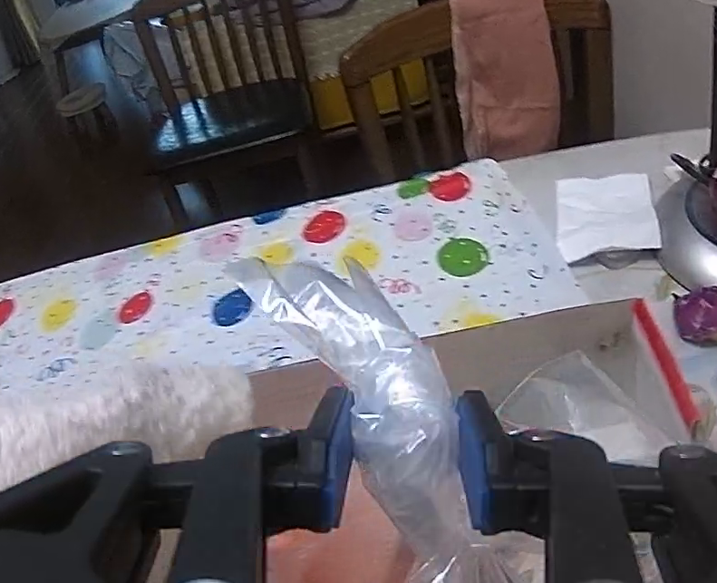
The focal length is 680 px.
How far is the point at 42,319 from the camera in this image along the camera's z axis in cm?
61.9

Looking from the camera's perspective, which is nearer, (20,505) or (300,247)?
(20,505)

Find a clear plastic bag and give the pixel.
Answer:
[373,345]

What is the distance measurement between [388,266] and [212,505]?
482mm

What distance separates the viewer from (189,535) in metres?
0.07

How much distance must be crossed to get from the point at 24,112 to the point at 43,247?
1.75 metres

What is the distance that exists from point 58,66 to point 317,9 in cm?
194.2

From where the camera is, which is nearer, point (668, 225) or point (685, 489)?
point (685, 489)

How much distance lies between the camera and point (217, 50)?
5.722ft

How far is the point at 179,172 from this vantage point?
1.59 meters

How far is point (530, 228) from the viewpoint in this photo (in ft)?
1.80

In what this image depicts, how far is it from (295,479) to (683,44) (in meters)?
0.84

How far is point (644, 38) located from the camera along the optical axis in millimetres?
851

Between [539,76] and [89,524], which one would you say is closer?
[89,524]

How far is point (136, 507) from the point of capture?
0.281 ft

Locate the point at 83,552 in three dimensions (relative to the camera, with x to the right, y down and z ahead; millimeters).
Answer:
(-31, 29, 67)

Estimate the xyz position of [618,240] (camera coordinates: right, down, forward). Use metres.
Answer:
(0.201, -0.038, 0.498)

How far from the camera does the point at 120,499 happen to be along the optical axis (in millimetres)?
82
